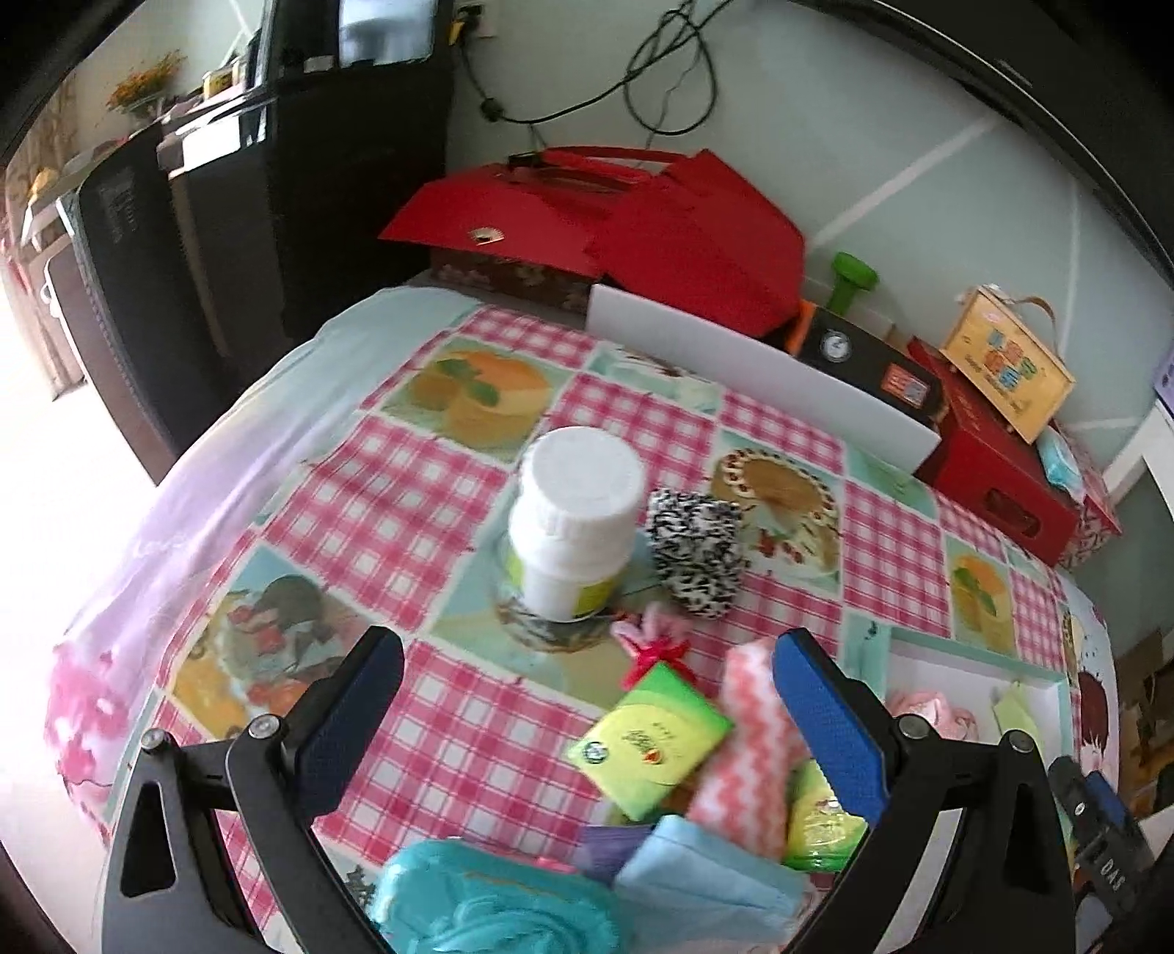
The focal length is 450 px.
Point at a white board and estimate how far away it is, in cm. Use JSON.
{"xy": [756, 375], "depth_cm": 41.1}
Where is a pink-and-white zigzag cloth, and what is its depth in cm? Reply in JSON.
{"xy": [749, 742], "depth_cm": 18.0}
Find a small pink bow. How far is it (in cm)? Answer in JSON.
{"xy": [650, 643], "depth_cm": 22.1}
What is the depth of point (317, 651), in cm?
20.2
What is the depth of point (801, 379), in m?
0.40
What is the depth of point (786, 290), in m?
0.38
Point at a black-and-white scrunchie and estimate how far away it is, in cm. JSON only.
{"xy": [698, 551], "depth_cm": 24.0}
